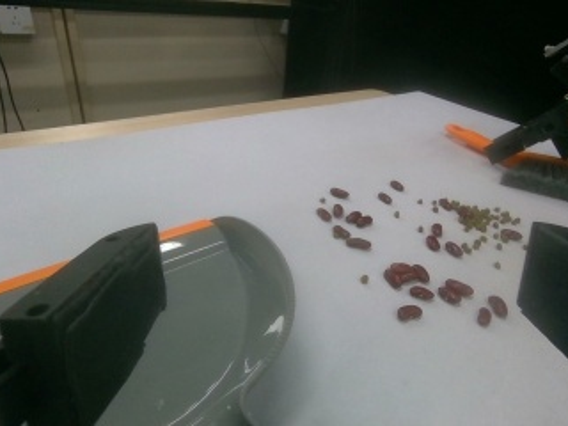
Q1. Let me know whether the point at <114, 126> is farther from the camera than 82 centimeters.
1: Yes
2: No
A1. 2

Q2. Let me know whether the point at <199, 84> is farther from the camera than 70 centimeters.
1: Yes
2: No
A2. 1

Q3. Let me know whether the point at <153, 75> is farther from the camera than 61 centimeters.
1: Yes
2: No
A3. 1

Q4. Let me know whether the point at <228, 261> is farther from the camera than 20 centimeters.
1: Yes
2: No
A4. 1

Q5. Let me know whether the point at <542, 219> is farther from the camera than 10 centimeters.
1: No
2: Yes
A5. 2

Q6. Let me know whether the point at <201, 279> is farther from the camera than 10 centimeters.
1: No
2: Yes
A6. 2

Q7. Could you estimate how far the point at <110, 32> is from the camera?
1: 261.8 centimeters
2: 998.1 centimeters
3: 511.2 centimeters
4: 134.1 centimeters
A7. 4

